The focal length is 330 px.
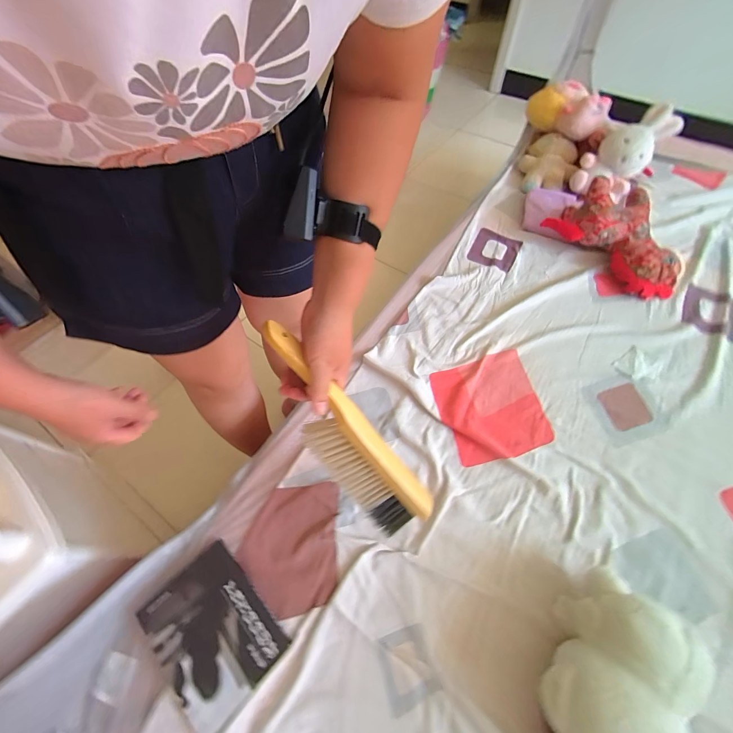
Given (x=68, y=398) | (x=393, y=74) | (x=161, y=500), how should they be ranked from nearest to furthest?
1. (x=393, y=74)
2. (x=68, y=398)
3. (x=161, y=500)

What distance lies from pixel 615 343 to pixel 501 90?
200.6cm

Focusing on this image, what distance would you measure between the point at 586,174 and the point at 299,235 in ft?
3.195

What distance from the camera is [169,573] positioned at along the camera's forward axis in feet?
1.618

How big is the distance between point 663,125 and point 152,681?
155.1 centimetres

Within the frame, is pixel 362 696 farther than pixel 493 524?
No

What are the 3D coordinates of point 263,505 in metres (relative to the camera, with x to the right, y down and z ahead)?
(-0.175, 0.236, 0.550)

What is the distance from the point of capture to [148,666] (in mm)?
431

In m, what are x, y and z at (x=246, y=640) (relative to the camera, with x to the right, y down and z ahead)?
(-0.164, 0.374, 0.444)

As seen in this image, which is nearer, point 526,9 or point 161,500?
point 161,500

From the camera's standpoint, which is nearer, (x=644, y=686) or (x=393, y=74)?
(x=393, y=74)

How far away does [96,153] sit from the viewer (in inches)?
7.20

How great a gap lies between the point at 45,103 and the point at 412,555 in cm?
59.4

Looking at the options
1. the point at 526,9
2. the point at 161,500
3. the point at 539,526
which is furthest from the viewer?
the point at 526,9

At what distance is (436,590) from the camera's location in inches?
19.08

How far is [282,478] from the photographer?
0.567 m

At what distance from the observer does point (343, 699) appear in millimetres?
425

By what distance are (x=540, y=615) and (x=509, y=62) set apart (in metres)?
2.584

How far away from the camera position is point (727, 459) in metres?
0.579

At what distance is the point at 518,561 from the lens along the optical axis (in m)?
0.510

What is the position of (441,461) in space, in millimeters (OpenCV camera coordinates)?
(137, 173, 592)

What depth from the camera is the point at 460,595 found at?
479 millimetres

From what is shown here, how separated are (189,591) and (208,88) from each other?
57.9 centimetres
